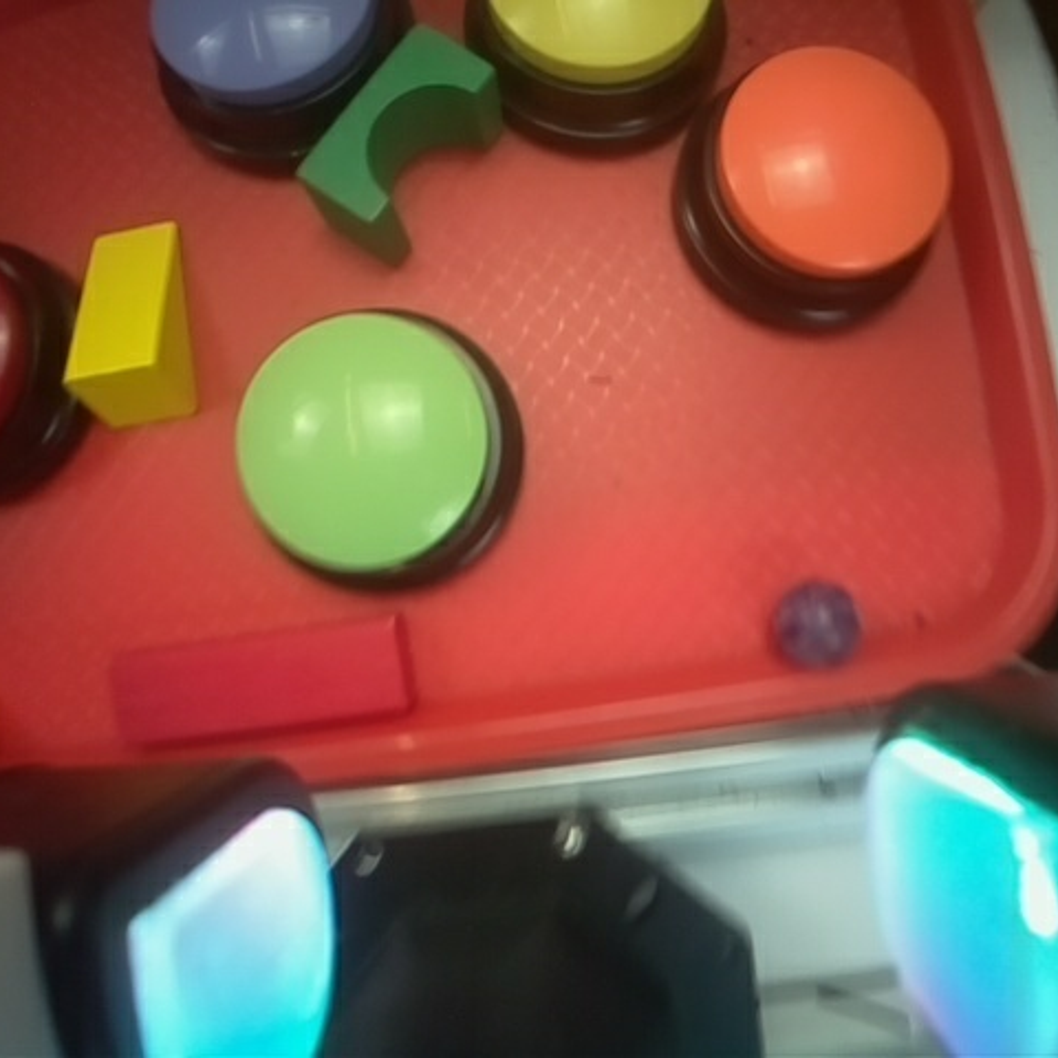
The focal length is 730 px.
Would you say the small mottled purple ball is wider than 14 mm? Yes
